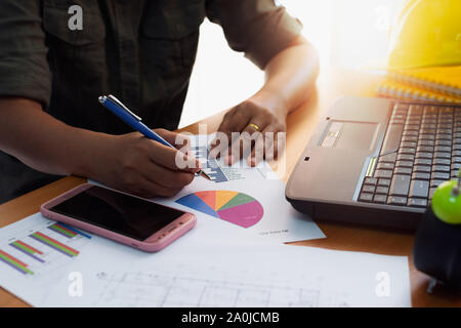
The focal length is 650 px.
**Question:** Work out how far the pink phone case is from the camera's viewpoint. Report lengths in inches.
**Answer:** Approx. 22.4 in

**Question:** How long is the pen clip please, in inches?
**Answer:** Approx. 1.7 in

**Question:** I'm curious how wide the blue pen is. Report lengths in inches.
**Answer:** Approx. 0.5 in

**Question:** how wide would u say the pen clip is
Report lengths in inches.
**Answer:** Approx. 0.2 in

